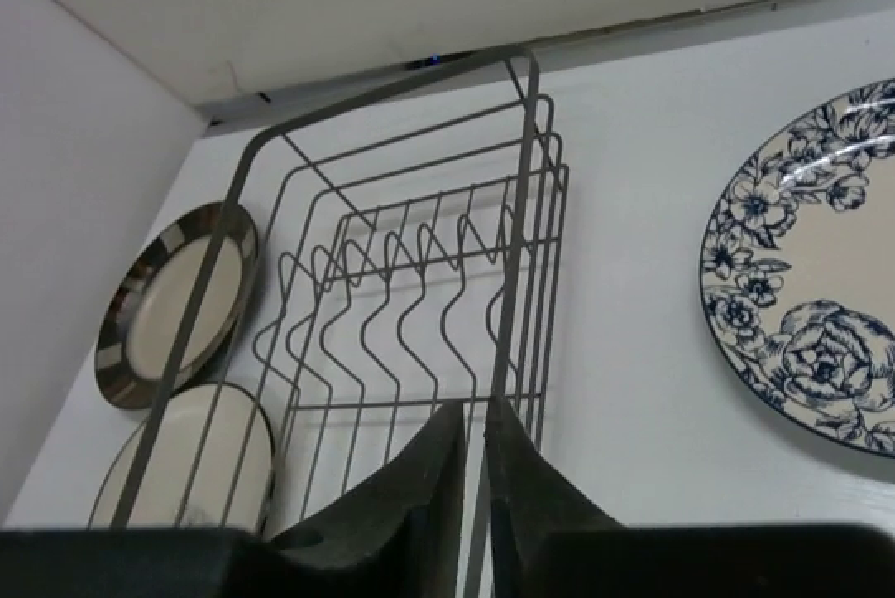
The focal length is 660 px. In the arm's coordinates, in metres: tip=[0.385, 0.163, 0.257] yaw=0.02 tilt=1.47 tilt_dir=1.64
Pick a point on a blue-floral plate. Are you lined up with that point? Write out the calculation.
Blue-floral plate: pixel (894, 292)
Spot straight below the gripper: (710, 593)
Gap right in the picture ~ 0.120 m
Gap up in the picture ~ 0.130 m
Picture right, in the arm's axes = (cos(yaw), sin(yaw)) = (cos(0.02), sin(0.02)) = (1.000, 0.020)
Picture up, in the arm's axes = (-sin(yaw), cos(yaw)) = (-0.020, 1.000)
Move = gap right * picture right + gap up * picture up = 0.120 * (1.000, 0.020) + 0.130 * (-0.020, 1.000) = (0.117, 0.132) m
Goal = tip + move = (0.385, 0.163) + (0.117, 0.132) = (0.502, 0.295) m
Length of the move = sqrt(0.117**2 + 0.132**2) = 0.176 m
Lined up (within 0.02 m)? 0.176 >= 0.02, so no
